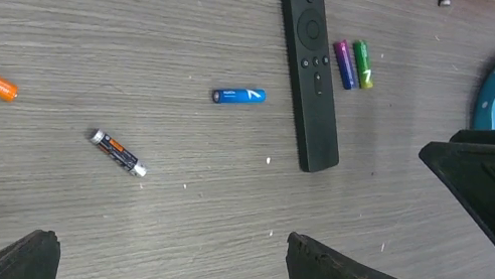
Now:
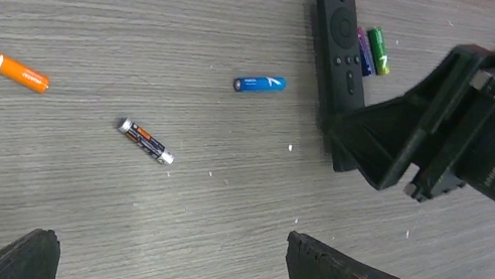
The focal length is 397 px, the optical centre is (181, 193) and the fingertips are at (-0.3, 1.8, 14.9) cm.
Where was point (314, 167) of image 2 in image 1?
[292, 180]
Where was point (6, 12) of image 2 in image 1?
out of view
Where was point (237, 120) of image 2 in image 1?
[215, 132]
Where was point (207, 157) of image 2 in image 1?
[182, 169]
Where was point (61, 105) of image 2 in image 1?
[31, 114]
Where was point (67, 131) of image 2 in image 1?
[37, 141]
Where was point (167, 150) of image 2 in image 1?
[140, 162]
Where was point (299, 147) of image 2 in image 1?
[278, 160]
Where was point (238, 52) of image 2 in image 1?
[219, 63]
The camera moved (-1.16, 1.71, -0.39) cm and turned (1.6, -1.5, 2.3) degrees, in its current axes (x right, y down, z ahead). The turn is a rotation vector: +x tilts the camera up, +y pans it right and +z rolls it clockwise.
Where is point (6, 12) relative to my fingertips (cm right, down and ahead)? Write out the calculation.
Match in image 1: out of view, so can't triangulate
Depth ~ 22.3 cm
Right of the camera ~ -9.9 cm
Down from the camera ~ -10.3 cm
From the fingertips = (right, down, depth) - fingertips = (-9.9, -10.3, 22.3) - (-0.3, 1.8, 14.9) = (-9.6, -12.1, 7.4) cm
If I closed now, would that point be between the fingertips? no
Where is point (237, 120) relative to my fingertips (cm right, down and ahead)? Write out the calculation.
Match in image 1: (215, 132)
Lens distortion: small
Corrected for the turn = (215, 132) rotated by (-1.6, 1.5, -2.3) degrees = (223, 142)
Shift in y = 142 - 120 = 22 px
Pixels from centre = 142 - 193 = -51 px
Depth = (focal length * move down - pixels from centre * move ahead) / shift = (397 * 1.71 - (-51) * (-0.39)) / 22 = (678.87 - 19.89) / 22 = 658.98 / 22 = 30.0 cm
Right of the camera = (x - centre x) * depth / focal length = (237 - 181) * 30.0 / 397 = 4.2 cm
Down from the camera = (y - centre y) * depth / focal length = (120 - 193) * 30.0 / 397 = -5.5 cm
From the fingertips = (right, down, depth) - fingertips = (4.2, -5.5, 30.0) - (-0.3, 1.8, 14.9) = (4.5, -7.3, 15.1) cm
If I closed now, would that point be between the fingertips? no
